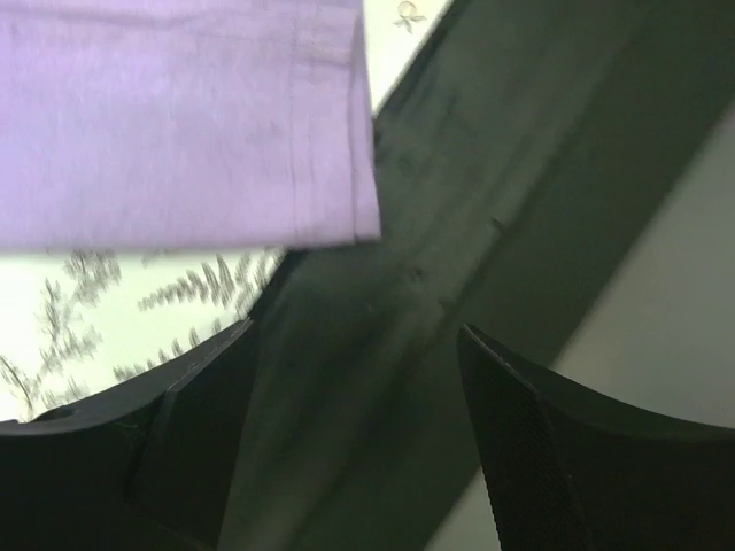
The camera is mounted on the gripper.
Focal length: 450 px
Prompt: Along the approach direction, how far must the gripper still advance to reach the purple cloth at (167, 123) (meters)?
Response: 0.059 meters

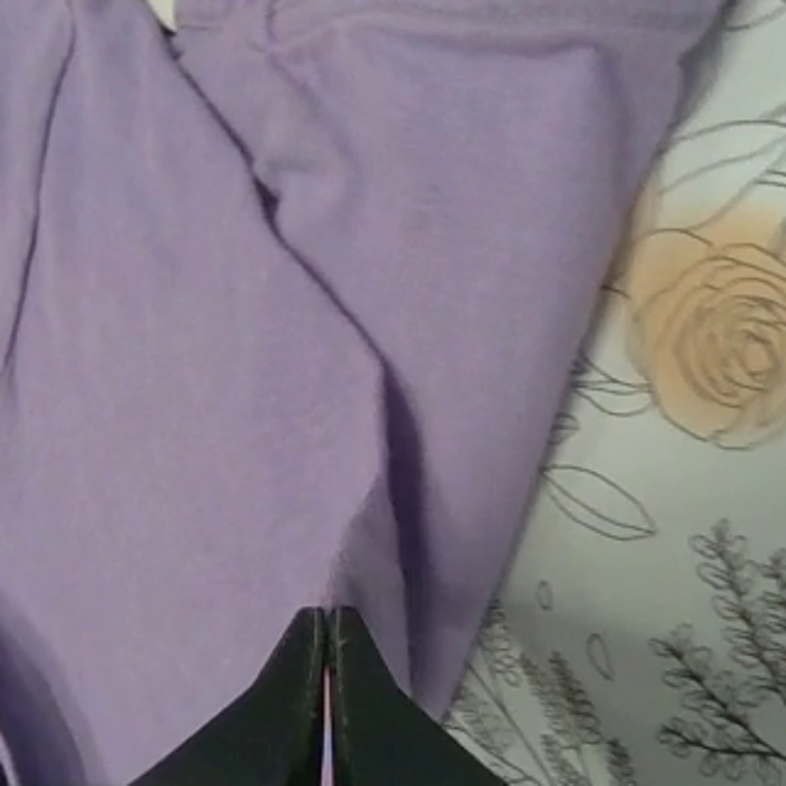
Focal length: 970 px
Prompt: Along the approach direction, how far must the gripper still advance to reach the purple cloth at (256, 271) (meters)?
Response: 0.074 meters

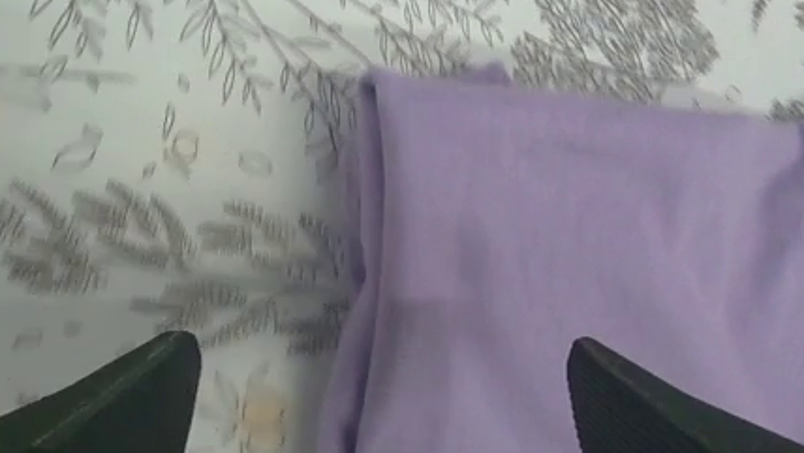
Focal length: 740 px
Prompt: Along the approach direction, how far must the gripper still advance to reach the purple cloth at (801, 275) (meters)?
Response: 0.066 meters

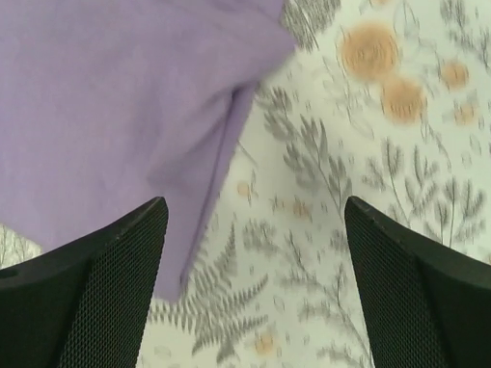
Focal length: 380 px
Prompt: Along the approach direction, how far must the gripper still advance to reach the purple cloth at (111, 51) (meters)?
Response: 0.160 meters

